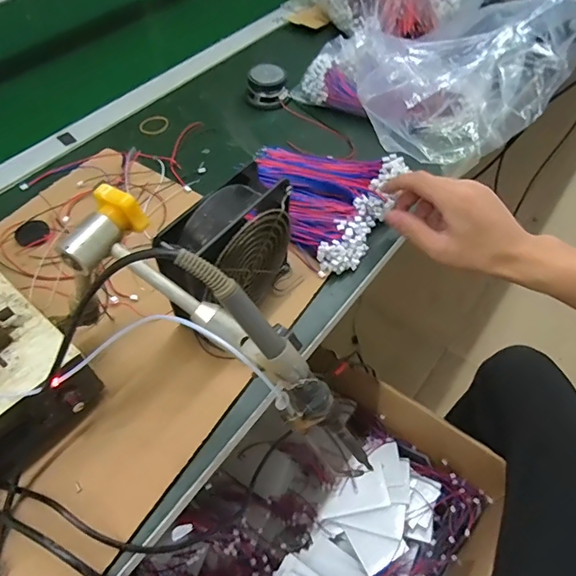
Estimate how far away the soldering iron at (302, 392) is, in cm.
26.3
